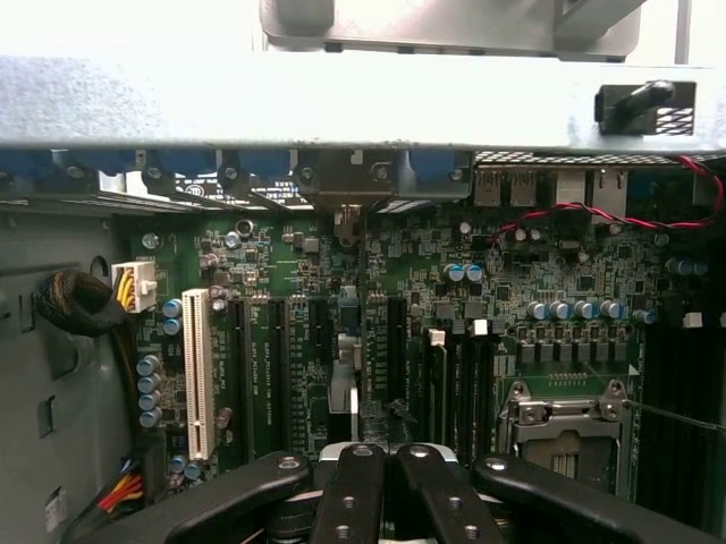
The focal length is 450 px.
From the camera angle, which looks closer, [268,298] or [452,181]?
[452,181]

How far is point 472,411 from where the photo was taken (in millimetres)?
240

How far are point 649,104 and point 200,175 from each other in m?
0.100

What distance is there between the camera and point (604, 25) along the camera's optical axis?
0.231 m

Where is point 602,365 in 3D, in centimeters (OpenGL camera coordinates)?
(13.3, -4.9, -24.5)

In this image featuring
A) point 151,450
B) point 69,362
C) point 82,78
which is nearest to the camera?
point 82,78

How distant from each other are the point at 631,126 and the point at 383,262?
0.157 m

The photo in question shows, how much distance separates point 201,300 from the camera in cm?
21.9

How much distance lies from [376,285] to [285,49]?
0.135 meters

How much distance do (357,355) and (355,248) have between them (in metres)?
0.084

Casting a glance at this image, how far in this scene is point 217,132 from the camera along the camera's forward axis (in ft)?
0.262

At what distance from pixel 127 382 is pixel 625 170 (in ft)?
0.868

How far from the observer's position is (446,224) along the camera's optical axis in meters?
0.234

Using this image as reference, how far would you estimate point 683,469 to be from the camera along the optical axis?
0.827ft

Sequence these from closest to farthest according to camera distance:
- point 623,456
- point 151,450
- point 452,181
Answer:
1. point 452,181
2. point 151,450
3. point 623,456

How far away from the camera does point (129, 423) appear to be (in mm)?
233

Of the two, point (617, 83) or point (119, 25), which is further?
point (119, 25)

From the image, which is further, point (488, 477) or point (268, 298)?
point (268, 298)

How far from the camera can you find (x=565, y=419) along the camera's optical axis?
0.242 meters

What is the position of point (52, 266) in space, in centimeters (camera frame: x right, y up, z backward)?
(-12.3, 0.4, -17.6)

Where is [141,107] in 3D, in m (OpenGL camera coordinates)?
(-0.039, 0.030, -0.078)

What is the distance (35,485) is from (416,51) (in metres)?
0.266

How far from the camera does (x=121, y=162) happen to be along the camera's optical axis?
111 millimetres
